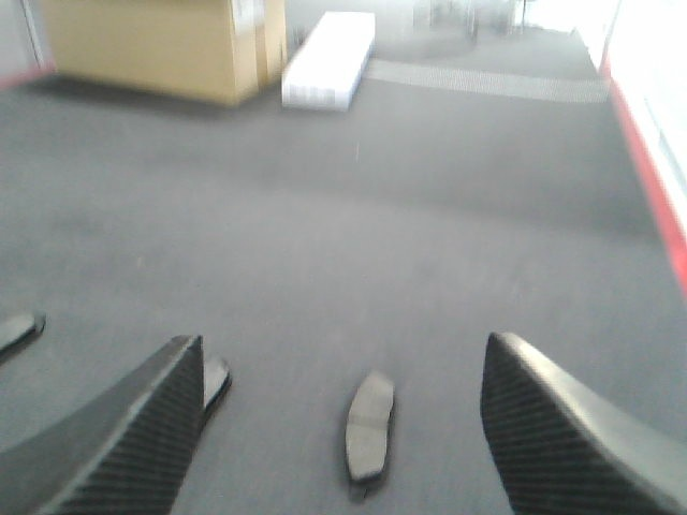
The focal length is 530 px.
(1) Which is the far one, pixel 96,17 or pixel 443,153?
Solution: Pixel 96,17
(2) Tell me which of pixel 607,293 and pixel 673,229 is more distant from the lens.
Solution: Pixel 673,229
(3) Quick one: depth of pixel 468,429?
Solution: 44.0 cm
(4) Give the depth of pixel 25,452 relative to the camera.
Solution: 7.8 cm
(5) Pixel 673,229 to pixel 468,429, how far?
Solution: 48.7 cm
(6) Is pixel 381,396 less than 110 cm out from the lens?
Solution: Yes
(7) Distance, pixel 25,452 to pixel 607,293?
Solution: 63.0 cm
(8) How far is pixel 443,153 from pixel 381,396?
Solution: 56.9 cm
